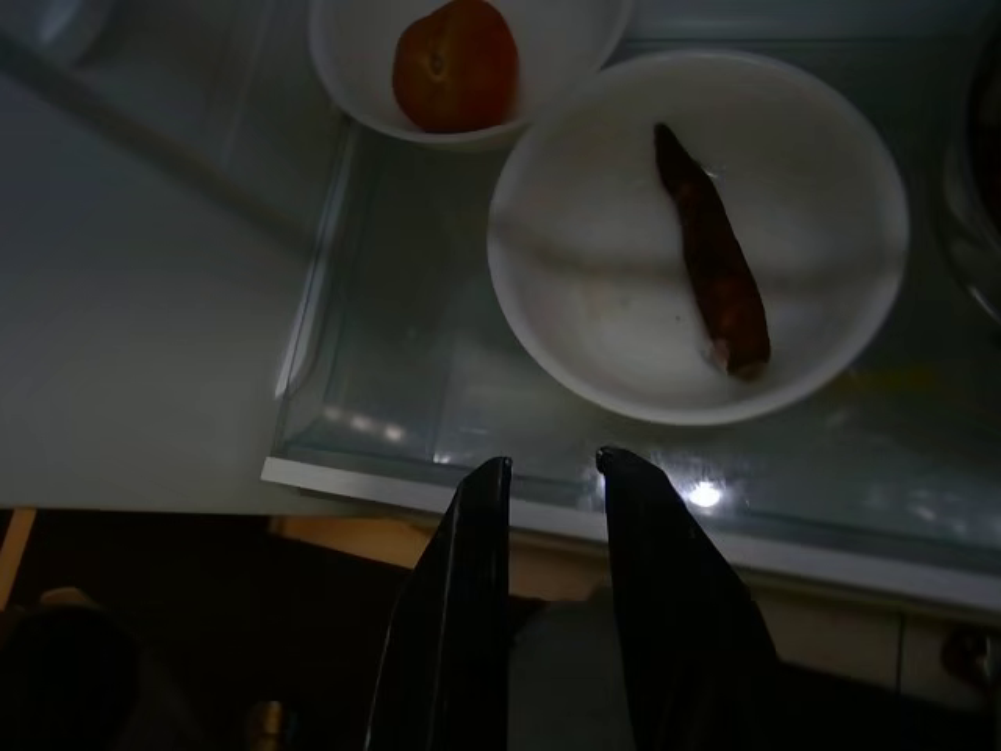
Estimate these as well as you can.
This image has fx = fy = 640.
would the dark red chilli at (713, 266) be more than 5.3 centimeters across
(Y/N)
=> N
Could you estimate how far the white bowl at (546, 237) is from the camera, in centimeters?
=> It's roughly 28 centimeters from the lens.
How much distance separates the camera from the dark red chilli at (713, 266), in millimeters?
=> 261 millimeters.
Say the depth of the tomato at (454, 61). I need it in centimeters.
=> 28 centimeters from the camera.
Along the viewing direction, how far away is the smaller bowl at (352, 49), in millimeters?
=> I'd say 309 millimeters.
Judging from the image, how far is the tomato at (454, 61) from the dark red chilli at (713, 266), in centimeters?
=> I'd say 15 centimeters.
